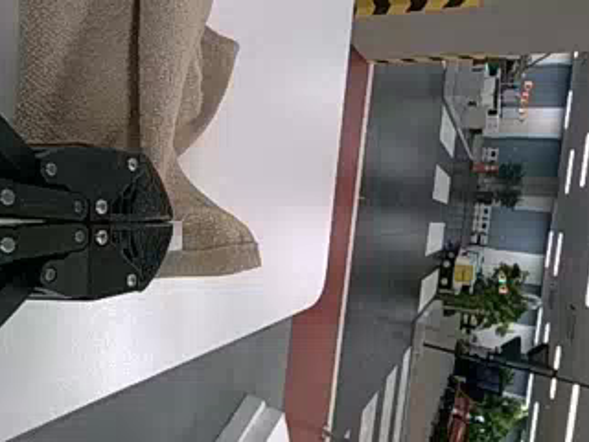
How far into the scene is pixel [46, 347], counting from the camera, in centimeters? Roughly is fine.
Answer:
23cm.
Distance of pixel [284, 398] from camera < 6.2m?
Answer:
Yes.
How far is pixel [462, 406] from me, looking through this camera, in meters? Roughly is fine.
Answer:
11.41m.
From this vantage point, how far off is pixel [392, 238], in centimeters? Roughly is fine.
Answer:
441cm.
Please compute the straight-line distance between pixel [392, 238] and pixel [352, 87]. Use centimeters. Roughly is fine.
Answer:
207cm.
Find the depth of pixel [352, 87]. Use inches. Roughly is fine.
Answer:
111in.
